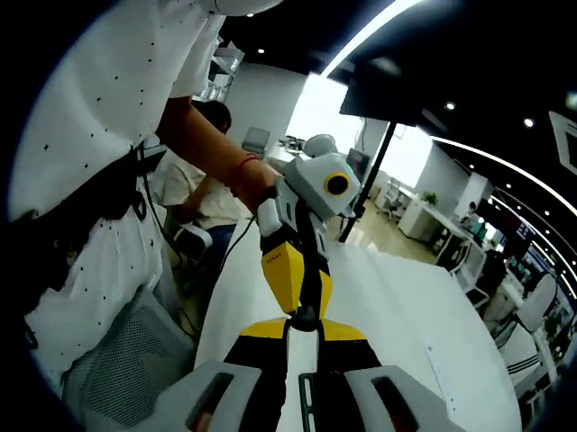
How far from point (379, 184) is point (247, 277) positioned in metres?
4.91

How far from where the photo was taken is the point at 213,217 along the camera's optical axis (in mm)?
900

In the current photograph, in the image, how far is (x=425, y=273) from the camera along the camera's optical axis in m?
0.79

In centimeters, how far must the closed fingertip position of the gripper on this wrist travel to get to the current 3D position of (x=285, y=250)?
4.9

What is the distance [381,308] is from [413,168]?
5187mm

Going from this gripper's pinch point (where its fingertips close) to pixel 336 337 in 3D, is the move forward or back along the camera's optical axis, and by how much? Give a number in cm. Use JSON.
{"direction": "back", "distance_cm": 4.3}

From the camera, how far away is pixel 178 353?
0.721 ft

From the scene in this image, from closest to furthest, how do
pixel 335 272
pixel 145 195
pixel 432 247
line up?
pixel 145 195 → pixel 335 272 → pixel 432 247

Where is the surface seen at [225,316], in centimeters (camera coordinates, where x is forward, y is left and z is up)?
(33.7, 14.6, -17.6)

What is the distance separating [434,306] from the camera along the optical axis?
0.58 metres

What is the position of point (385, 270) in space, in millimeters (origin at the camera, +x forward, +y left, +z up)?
(689, -343, -164)

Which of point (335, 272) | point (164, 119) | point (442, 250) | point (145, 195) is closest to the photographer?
point (145, 195)

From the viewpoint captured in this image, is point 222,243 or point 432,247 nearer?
point 222,243

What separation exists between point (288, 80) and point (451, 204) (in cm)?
588.4

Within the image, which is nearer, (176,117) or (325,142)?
(325,142)

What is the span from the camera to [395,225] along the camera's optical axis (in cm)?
398.9

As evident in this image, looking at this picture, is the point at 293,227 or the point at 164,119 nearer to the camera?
the point at 293,227

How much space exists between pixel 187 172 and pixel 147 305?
75.5cm

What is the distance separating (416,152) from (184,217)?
5414 mm

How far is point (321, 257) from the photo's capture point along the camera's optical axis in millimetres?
182

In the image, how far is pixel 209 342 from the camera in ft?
0.90

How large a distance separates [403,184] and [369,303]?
5.08 meters

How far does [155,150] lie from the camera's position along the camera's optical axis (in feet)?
4.25

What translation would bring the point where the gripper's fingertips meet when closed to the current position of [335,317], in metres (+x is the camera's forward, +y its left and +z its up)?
(0.302, -0.087, -0.155)

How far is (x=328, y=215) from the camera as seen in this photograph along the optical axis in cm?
22.4

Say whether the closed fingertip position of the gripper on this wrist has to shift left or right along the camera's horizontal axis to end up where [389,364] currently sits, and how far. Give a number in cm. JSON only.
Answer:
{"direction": "right", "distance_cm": 21.3}

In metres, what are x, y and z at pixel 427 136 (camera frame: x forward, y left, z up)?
(3.932, -3.560, 2.555)
